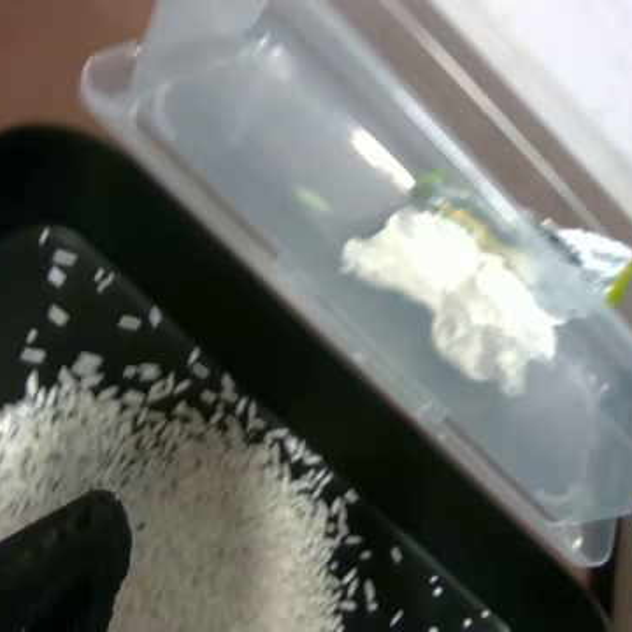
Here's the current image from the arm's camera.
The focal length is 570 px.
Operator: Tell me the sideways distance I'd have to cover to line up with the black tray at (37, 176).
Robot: 11.1 cm to the left.
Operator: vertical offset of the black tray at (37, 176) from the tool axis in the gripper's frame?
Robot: 3.2 cm up.
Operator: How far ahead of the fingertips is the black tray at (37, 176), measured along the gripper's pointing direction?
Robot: 11.5 cm.
